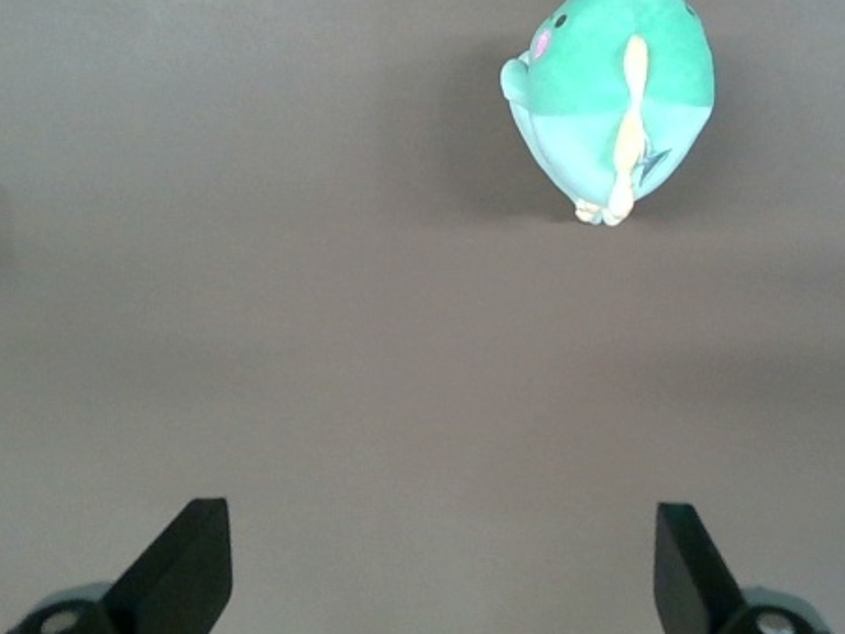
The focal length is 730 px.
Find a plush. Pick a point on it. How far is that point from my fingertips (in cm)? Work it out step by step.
Where the fingertips would meet: pixel (449, 520), depth ≈ 16.4 cm
Plush: pixel (607, 92), depth ≈ 37.0 cm
Ahead = object depth - fingertip depth = 37.0 - 16.4 = 20.6 cm
Right of the fingertips ≈ 6.7 cm
Down from the fingertips ≈ -14.3 cm
Straight-line distance = √(ahead² + right² + down²) = √(20.6² + 6.7² + (-14.3)²) = 26.0 cm
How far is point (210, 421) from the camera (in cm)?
61.1
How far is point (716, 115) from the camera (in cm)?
54.4
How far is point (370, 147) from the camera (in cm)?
55.7
